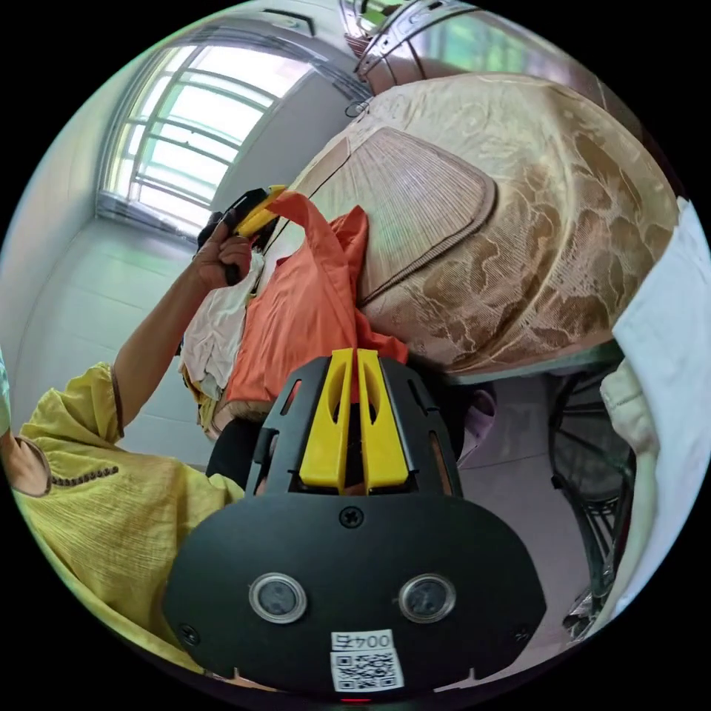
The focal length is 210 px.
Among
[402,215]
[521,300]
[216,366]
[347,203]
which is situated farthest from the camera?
[216,366]

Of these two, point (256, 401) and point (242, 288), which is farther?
point (242, 288)

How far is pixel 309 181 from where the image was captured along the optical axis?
33.14 inches

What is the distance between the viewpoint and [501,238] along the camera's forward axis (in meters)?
0.143

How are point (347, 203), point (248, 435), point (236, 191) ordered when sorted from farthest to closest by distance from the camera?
point (236, 191) > point (248, 435) > point (347, 203)

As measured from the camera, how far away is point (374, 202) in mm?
322

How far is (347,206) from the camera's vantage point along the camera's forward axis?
0.410 meters

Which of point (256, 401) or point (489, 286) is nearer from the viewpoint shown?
point (489, 286)

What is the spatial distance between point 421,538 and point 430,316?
0.654ft

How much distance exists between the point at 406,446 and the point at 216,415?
3.649 ft

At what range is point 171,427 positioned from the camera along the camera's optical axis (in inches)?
63.22

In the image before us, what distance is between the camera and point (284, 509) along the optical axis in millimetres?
46

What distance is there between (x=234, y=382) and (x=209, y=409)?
0.552 m

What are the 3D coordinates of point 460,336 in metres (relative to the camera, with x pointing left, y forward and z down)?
(-0.115, 0.204, -0.027)

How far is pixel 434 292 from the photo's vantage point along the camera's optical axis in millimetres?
194

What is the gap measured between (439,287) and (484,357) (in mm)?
89

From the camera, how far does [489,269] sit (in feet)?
0.517

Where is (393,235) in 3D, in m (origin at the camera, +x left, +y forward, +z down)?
(-0.056, 0.252, -0.172)

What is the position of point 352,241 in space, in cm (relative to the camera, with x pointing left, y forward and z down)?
(0.0, 30.4, -19.4)

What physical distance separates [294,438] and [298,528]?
1.30 inches

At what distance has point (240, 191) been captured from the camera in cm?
167.3

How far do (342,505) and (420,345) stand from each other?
20.8cm

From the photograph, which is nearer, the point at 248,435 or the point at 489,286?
the point at 489,286
